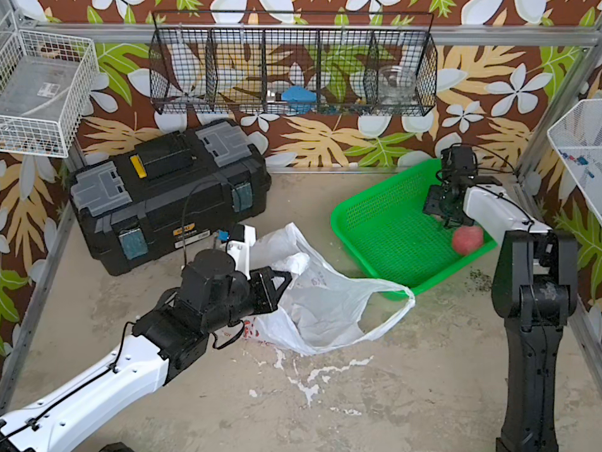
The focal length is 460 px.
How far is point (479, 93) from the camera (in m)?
1.094
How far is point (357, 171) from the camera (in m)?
1.265
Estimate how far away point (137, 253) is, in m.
0.969
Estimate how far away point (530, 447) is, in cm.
65.7
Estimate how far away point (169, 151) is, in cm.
96.7
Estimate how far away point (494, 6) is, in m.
0.926
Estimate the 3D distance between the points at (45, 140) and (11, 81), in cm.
19.0
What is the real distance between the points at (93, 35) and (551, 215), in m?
1.144
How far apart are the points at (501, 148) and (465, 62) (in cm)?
30.5
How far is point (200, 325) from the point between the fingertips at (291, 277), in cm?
22.0
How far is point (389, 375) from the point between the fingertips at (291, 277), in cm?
29.7
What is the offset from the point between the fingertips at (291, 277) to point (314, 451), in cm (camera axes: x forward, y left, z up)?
2.2, -4.1, -30.8
